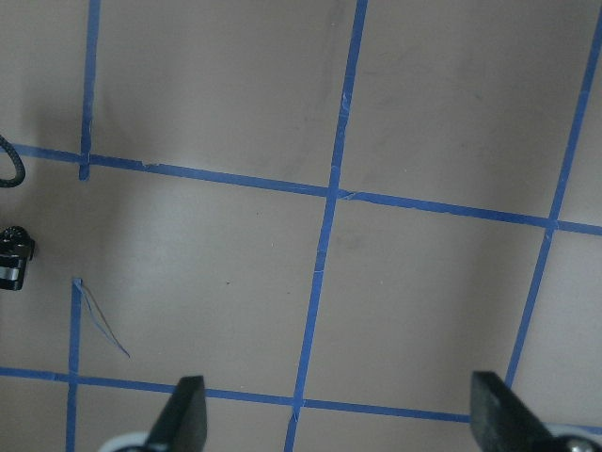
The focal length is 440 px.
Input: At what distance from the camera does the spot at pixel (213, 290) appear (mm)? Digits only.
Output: 462
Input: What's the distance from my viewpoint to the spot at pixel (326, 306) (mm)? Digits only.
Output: 473
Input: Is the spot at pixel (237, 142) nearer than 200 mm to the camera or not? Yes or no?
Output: No.
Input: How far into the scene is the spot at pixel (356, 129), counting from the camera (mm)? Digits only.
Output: 435
